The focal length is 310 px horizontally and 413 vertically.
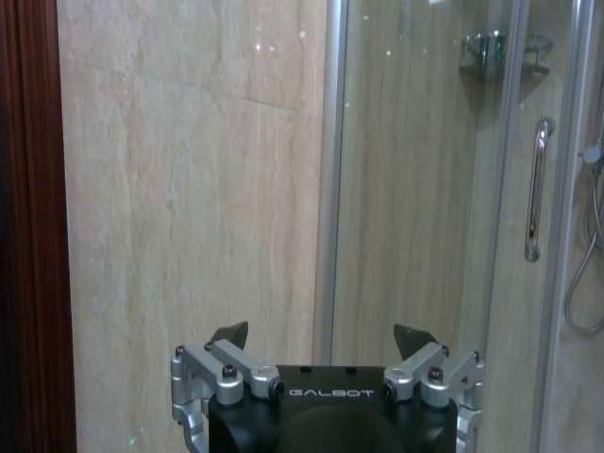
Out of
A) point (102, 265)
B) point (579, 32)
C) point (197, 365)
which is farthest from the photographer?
point (102, 265)

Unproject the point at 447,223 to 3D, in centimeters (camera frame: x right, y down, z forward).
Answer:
(24.2, -1.0, 52.3)

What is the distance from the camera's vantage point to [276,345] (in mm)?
704

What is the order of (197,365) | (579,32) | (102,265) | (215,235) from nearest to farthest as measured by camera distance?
(197,365)
(579,32)
(102,265)
(215,235)

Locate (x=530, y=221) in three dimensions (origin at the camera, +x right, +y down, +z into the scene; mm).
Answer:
(305, -9, 414)

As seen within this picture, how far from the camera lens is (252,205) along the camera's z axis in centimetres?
63.0

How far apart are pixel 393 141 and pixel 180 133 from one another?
1.319 ft

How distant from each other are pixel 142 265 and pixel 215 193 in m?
0.16

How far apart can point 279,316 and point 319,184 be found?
0.25 metres

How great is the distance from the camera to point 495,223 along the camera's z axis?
45.5 centimetres

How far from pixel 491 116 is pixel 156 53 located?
1.753 feet

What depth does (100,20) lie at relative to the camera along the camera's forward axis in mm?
454

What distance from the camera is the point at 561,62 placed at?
0.41 metres

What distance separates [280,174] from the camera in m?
0.66

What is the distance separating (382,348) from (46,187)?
0.60 metres

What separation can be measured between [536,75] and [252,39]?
470 mm

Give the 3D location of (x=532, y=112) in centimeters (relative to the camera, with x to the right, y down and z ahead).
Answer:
(32.2, -12.5, 43.3)

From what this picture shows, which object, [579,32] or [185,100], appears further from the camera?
[185,100]

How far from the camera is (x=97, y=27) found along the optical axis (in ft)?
1.49

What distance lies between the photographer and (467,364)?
13.8cm

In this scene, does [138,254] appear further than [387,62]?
No

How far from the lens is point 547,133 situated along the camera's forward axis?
1.380ft
